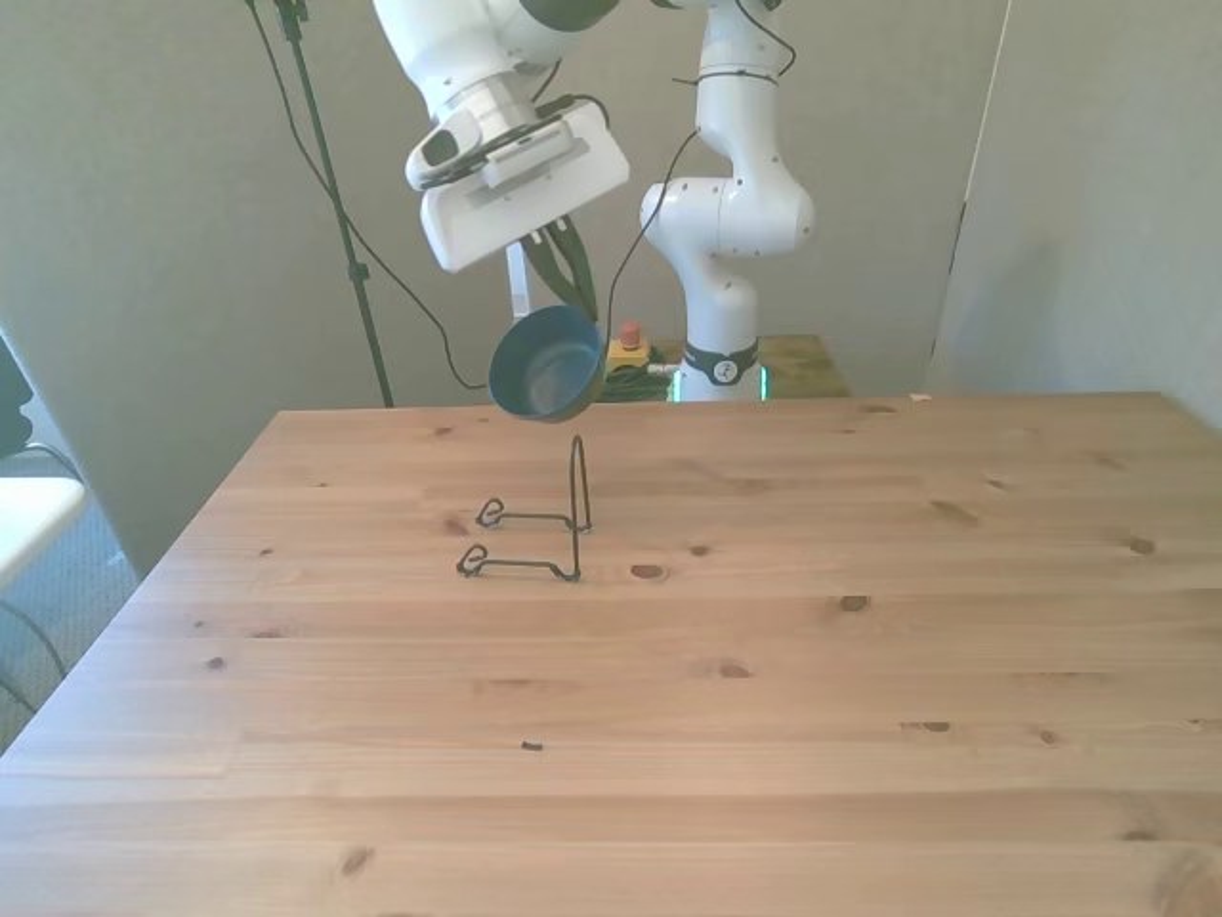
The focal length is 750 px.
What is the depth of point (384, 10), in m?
0.63
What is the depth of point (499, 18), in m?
0.66
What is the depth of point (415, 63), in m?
0.64
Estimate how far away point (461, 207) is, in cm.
66.9
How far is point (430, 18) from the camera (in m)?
0.62
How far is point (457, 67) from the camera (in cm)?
63.4
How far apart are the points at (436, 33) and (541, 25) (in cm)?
9.1
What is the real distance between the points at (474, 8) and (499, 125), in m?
0.10
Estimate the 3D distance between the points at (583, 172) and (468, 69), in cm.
13.0
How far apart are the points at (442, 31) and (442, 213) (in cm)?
14.4
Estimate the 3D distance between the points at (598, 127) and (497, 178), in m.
0.11
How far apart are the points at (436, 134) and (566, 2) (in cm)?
15.2
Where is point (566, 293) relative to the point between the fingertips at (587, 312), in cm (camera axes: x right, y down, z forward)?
-1.9, -1.4, -1.9
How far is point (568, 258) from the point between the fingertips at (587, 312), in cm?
5.4
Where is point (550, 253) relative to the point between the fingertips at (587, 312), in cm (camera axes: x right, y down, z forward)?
-3.3, -5.0, -2.7
